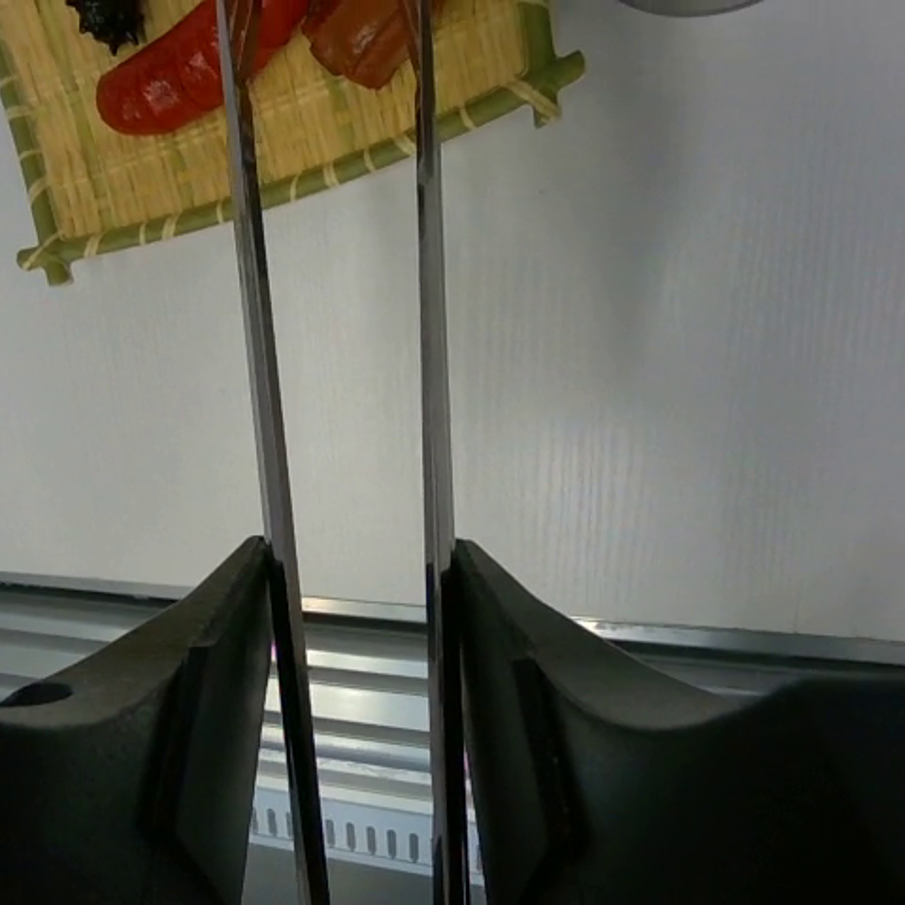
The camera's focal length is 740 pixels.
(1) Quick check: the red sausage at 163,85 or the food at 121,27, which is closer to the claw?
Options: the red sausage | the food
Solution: the red sausage
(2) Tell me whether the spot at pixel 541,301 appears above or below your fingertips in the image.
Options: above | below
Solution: above
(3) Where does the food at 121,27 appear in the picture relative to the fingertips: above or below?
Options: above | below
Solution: above
